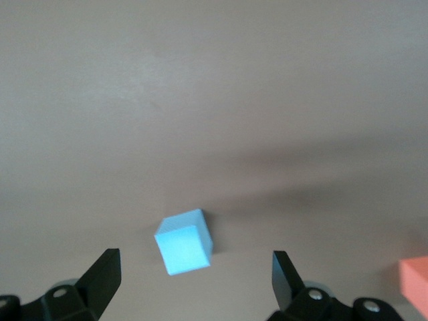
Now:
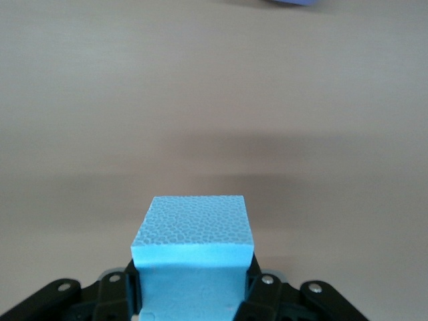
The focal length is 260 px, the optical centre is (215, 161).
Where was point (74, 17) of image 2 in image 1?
[235, 36]
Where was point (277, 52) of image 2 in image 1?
[408, 23]
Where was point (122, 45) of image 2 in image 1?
[273, 50]
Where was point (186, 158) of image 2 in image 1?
[335, 133]
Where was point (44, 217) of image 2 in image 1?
[220, 204]
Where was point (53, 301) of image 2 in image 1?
on the gripper
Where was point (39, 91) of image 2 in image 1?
[212, 100]
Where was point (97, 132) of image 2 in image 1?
[259, 125]
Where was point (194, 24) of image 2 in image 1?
[330, 18]
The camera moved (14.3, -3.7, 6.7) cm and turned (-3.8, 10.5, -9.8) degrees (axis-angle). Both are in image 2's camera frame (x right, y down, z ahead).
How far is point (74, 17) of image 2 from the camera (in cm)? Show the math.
Same point in image 1: (235, 36)
Lens distortion: small
Without the rotation = (235, 36) rotated by (3.8, -10.5, 9.8) degrees = (210, 16)
Disparity in x = 210 - 74 = 136 px
Pixels from centre = 210 - 215 = -5 px
Depth = (focal length · move right - pixels from centre · move ahead) / disparity = (260 · 14.3 - (-5) · 6.7) / 136 = (3718 - (-33.5)) / 136 = 3751.5 / 136 = 27.6 cm
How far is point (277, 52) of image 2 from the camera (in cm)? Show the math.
Same point in image 1: (408, 23)
Lens distortion: small
Without the rotation = (408, 23) rotated by (3.8, -10.5, 9.8) degrees = (366, 46)
Disparity in x = 366 - 277 = 89 px
Pixels from centre = 366 - 215 = 151 px
Depth = (focal length · move right - pixels from centre · move ahead) / disparity = (260 · 14.3 - 151 · 6.7) / 89 = (3718 - 1011.7) / 89 = 2706.3 / 89 = 30.4 cm
